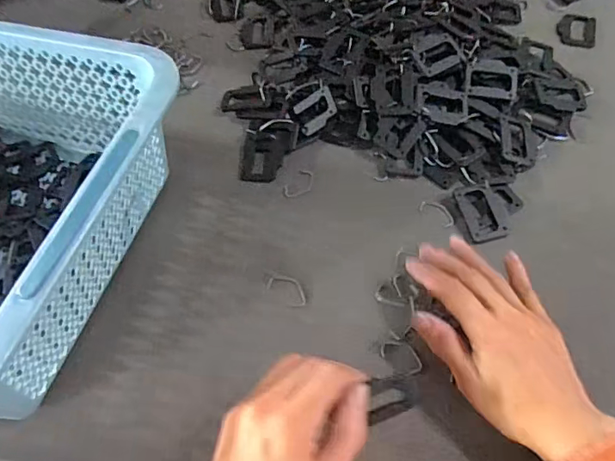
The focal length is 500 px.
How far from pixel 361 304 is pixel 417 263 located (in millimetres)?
55

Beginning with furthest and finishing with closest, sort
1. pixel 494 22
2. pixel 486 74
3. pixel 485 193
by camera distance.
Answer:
pixel 494 22
pixel 486 74
pixel 485 193

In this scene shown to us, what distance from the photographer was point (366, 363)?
0.36 meters

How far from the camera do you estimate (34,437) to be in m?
0.36

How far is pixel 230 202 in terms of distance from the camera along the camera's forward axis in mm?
447

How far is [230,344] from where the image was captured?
37.7 cm

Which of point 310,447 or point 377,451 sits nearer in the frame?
point 310,447

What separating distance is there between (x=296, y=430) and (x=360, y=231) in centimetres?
20.5

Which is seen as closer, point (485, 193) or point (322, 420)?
point (322, 420)

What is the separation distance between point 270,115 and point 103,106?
0.15 m

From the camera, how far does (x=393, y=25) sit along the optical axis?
51.7 cm

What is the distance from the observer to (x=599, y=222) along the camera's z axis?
437 millimetres

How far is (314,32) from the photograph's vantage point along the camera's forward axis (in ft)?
1.80

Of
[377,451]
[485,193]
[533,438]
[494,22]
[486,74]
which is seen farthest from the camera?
[494,22]

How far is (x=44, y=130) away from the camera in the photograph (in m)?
0.49

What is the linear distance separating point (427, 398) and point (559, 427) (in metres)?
0.09

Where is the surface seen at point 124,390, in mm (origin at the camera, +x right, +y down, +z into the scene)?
(-131, 114, 360)

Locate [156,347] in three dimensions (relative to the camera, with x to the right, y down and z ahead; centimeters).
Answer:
(-11.2, 8.7, 37.7)

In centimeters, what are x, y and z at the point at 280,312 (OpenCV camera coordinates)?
(-2.1, 6.4, 39.3)

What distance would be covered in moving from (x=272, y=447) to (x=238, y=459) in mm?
22

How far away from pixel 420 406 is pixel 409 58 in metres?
0.31

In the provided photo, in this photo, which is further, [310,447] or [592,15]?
[592,15]

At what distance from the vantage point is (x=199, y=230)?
42.9 cm
